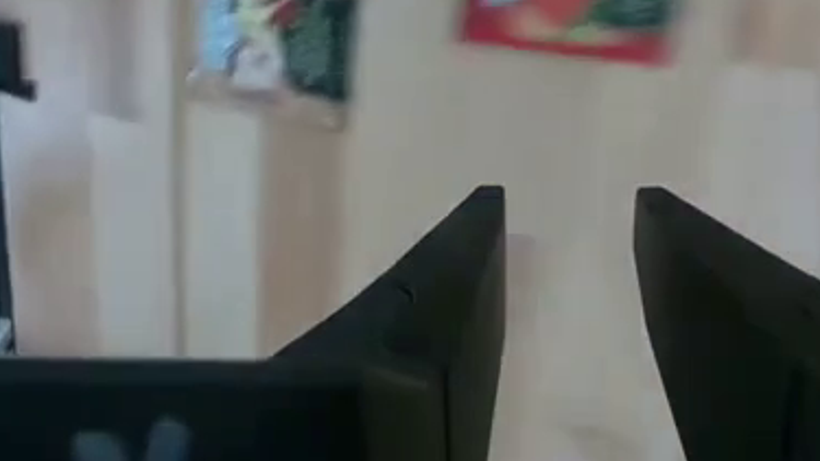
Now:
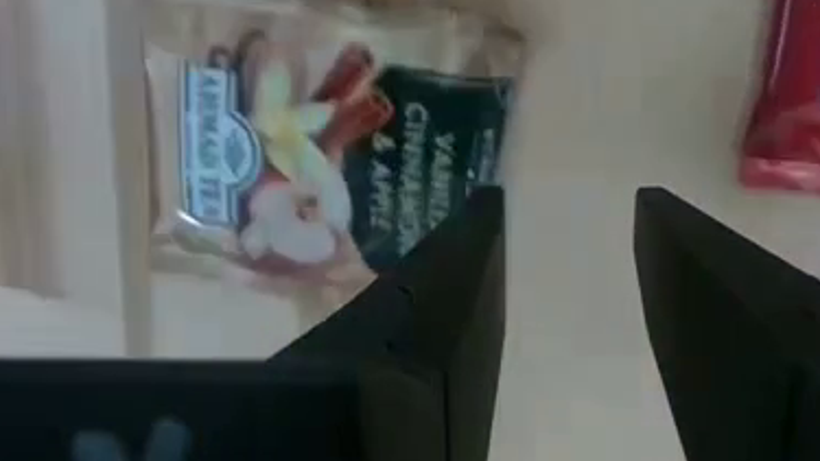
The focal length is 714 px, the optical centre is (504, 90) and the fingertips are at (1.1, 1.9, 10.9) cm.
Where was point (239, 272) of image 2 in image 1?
[231, 99]
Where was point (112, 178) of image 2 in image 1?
[168, 49]
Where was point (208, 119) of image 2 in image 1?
[216, 14]
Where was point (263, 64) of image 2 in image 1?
out of view
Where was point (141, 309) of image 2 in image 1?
[180, 123]
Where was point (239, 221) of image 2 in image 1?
[230, 69]
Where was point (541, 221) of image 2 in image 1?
[378, 63]
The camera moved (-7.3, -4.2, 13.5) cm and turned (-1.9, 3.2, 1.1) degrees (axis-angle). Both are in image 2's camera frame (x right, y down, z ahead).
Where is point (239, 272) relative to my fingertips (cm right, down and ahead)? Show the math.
Same point in image 1: (231, 99)
Lens distortion: small
Corrected for the turn = (231, 99) rotated by (1.9, -3.2, -1.1) degrees = (184, 81)
Shift in y = 81 − 272 = -191 px
Pixels from centre = 81 − 90 = -9 px
Depth = (focal length × move down − pixels from centre × move ahead) ÷ shift = (714 × (-4.2) − (-9) × 13.5) ÷ (-191) = (-2998.8 − (-121.5)) ÷ (-191) = -2877.3 ÷ (-191) = 15.1 cm
Right of the camera = (x − centre x) × depth ÷ focal length = (239 − 504) × 15.1 ÷ 714 = -5.6 cm
Down from the camera = (y − centre y) × depth ÷ focal length = (272 − 90) × 15.1 ÷ 714 = 3.8 cm
From the fingertips = (right, down, depth) − fingertips = (-5.6, 3.8, 15.1) − (1.1, 1.9, 10.9) = (-6.7, 1.9, 4.2) cm
Would the fingertips close on that exact spot? no
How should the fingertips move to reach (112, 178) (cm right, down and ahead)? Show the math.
Same point in image 1: (168, 49)
Lens distortion: small
Corrected for the turn = (168, 49) rotated by (1.9, -3.2, -1.1) degrees = (116, 31)
Shift in y = 31 − 178 = -147 px
Pixels from centre = 31 − 90 = -59 px
Depth = (focal length × move down − pixels from centre × move ahead) ÷ shift = (714 × (-4.2) − (-59) × 13.5) ÷ (-147) = (-2998.8 − (-796.5)) ÷ (-147) = -2202.3 ÷ (-147) = 15.0 cm
Right of the camera = (x − centre x) × depth ÷ focal length = (112 − 504) × 15.0 ÷ 714 = -8.2 cm
Down from the camera = (y − centre y) × depth ÷ focal length = (178 − 90) × 15.0 ÷ 714 = 1.8 cm
From the fingertips = (right, down, depth) − fingertips = (-8.2, 1.8, 15.0) − (1.1, 1.9, 10.9) = (-9.3, -0.1, 4.1) cm
Would the fingertips close on that exact spot? no
